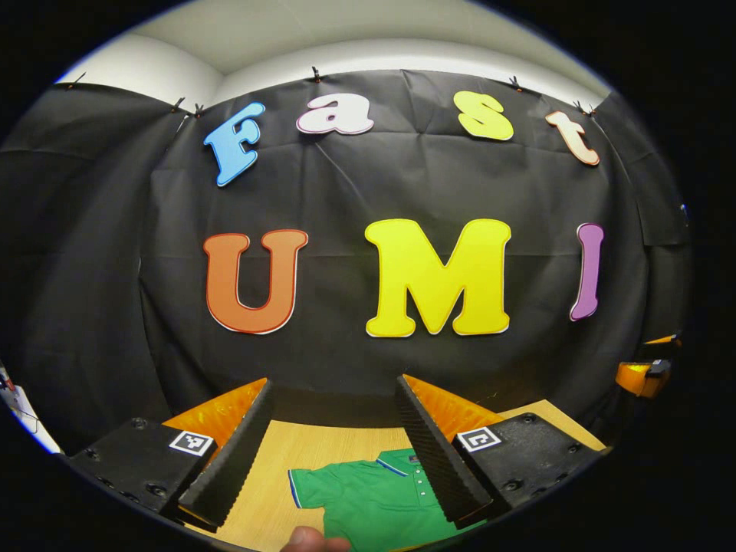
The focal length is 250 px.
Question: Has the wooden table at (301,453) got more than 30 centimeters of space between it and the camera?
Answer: yes

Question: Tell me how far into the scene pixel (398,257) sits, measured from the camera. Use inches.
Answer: 21.5 inches

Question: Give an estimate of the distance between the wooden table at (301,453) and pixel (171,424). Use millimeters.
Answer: 565 millimeters

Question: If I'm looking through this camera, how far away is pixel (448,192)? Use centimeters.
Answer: 55.0 centimeters

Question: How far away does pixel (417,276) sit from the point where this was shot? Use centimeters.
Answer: 53.8 centimeters

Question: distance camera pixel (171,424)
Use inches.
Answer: 2.4 inches

